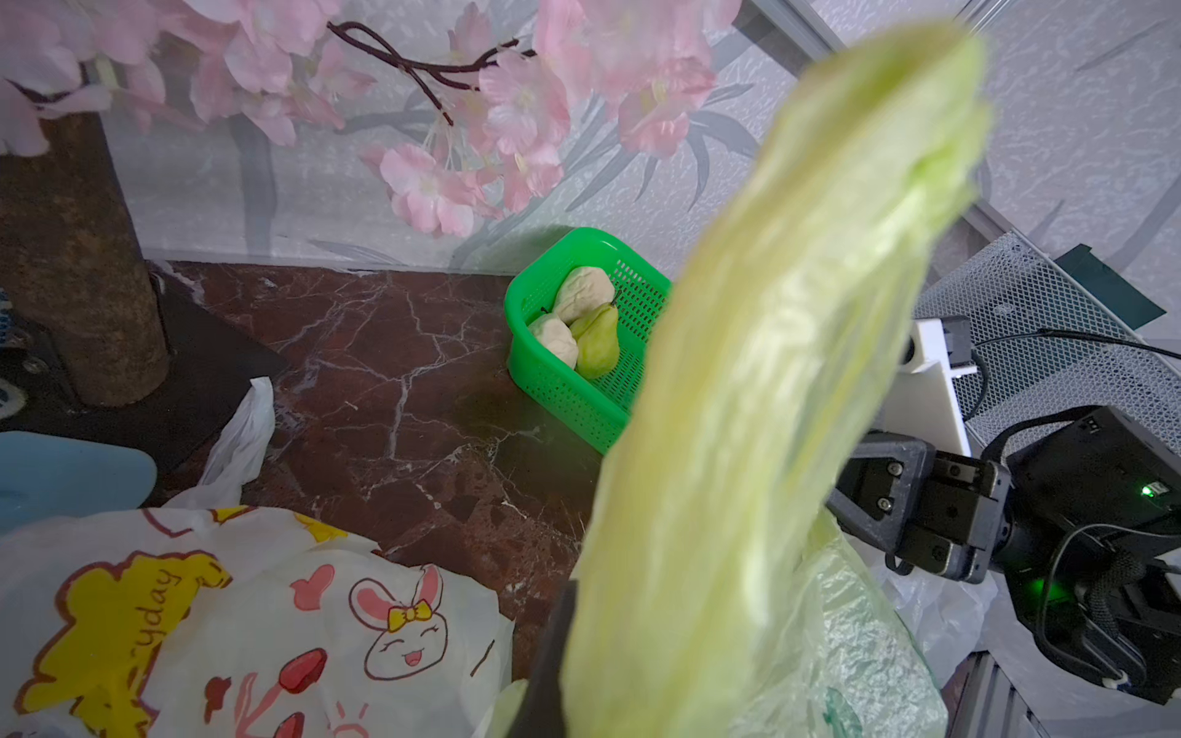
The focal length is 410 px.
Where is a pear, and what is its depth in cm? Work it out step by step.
Position in the image: (600, 336)
Edges: (597, 377), (600, 308)
Span in the image = √((600 − 597)² + (377 − 308)²) = 69 px
Physical span ≈ 7.8 cm
Distance = focal length × physical span / span in the image = 410 × 7.8 / 69 = 46.3 cm
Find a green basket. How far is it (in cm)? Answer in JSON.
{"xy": [592, 406], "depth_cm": 40.9}
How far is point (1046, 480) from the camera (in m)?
0.24
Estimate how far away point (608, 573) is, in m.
0.08
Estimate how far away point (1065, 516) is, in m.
0.24
